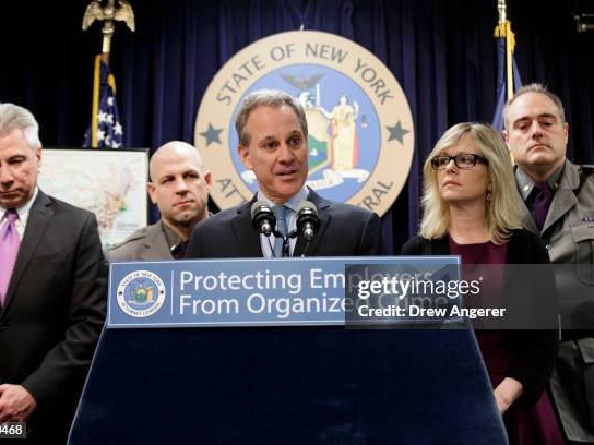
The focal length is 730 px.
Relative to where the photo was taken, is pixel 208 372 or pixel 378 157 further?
pixel 378 157

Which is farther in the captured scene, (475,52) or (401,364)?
(475,52)

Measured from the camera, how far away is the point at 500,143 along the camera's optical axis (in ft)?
7.10

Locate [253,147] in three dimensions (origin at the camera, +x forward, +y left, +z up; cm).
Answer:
(210, 12, 22)

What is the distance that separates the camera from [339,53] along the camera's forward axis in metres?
4.45

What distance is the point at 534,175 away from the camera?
259 centimetres

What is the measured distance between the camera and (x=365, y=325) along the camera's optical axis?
1262 millimetres

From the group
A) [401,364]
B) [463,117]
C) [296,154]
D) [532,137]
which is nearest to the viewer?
[401,364]

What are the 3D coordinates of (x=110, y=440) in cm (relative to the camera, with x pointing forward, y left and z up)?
(118, 30, -35)

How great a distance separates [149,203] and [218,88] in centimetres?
90

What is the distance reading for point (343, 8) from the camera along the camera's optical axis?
182 inches

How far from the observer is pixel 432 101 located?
4.59m

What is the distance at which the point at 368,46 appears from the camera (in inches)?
181

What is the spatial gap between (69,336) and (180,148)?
41.6 inches

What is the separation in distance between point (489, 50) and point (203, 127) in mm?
1891

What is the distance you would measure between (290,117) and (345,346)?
988mm

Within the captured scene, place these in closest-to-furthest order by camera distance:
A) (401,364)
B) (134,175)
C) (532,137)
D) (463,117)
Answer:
(401,364) < (532,137) < (134,175) < (463,117)

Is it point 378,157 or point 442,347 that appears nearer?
point 442,347

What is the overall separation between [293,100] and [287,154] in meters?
0.18

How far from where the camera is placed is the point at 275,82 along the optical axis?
14.4ft

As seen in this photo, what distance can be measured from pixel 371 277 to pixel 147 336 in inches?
15.9

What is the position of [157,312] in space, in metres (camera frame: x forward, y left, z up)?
(1.27, 0.24, -0.16)

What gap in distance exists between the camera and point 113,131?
4299 mm
